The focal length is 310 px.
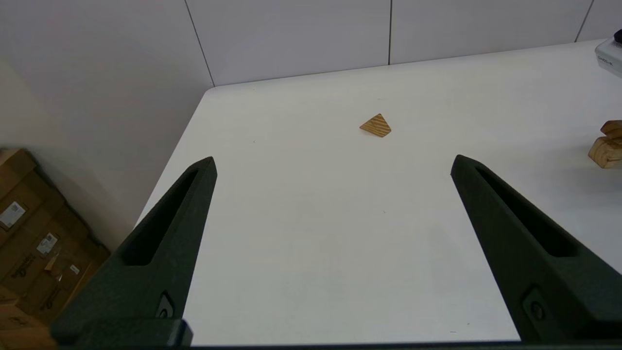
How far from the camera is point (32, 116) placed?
0.827 metres

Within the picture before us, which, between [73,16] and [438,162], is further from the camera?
[73,16]

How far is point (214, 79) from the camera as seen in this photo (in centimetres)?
71.8

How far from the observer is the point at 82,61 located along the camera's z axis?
0.675m

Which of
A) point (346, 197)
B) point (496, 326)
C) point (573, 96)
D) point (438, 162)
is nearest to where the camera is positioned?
point (496, 326)

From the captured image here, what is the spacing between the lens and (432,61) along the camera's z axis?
69.6 centimetres

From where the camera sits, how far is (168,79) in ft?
2.330

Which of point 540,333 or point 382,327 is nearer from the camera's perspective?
point 540,333

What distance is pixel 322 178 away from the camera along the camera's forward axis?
0.436 m

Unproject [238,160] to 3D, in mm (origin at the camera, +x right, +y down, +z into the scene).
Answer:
(-120, -29, 491)

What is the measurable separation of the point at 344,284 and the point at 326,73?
52.7 cm

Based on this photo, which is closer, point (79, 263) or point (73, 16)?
point (73, 16)

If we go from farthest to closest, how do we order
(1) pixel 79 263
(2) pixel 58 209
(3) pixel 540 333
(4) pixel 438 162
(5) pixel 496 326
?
(1) pixel 79 263 → (2) pixel 58 209 → (4) pixel 438 162 → (5) pixel 496 326 → (3) pixel 540 333

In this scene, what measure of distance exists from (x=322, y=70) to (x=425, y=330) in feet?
1.923

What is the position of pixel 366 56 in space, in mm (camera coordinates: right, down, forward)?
(113, -271, 693)

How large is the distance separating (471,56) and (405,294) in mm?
608

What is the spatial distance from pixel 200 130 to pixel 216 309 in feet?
1.194

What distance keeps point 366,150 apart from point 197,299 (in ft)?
0.983

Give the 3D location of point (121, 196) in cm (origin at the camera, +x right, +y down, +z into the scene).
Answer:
(-59.8, 5.3, 96.0)

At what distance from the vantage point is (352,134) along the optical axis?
20.00 inches

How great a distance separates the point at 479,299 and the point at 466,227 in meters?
0.086

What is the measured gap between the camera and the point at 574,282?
0.067 metres

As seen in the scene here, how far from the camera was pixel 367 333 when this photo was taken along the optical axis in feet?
0.891
